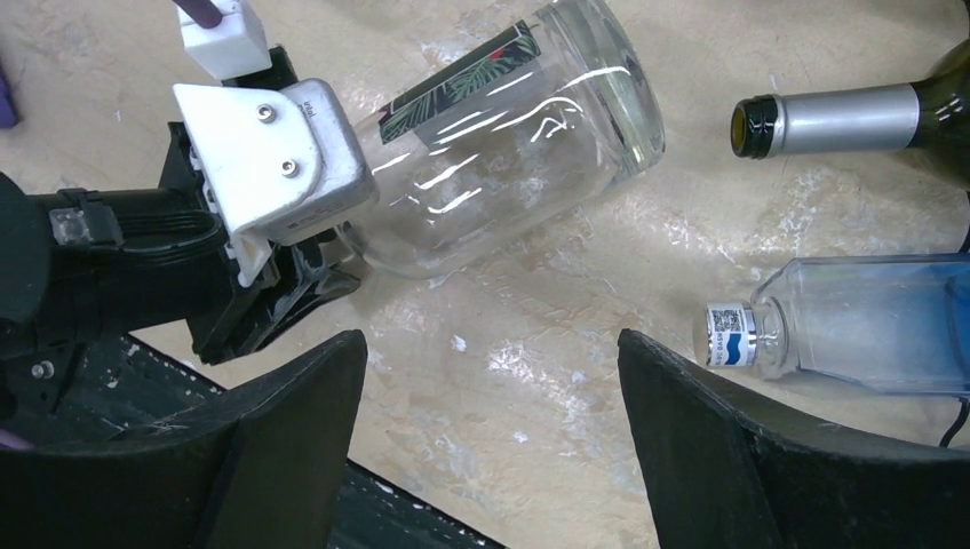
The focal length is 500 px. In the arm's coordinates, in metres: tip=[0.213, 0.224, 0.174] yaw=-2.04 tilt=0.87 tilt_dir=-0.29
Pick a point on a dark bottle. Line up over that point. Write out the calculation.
Dark bottle: pixel (904, 114)
Spot straight below the gripper: (544, 334)
Gap right in the picture ≈ 0.162 m
Gap up in the picture ≈ 0.101 m
Picture right, in the arm's axes = (cos(yaw), sin(yaw)) = (cos(-2.04), sin(-2.04)) = (-0.452, -0.892)
Picture up, in the arm's axes = (-sin(yaw), cos(yaw)) = (0.892, -0.452)
Move = gap right * picture right + gap up * picture up = 0.162 * (-0.452, -0.892) + 0.101 * (0.892, -0.452) = (0.017, -0.190) m
Goal = tip + move = (0.213, 0.224) + (0.017, -0.190) = (0.230, 0.034) m
Length of the move = sqrt(0.017^2 + (-0.190)^2) = 0.191 m
Lined up already (within 0.02 m)? 0.191 >= 0.02, so no
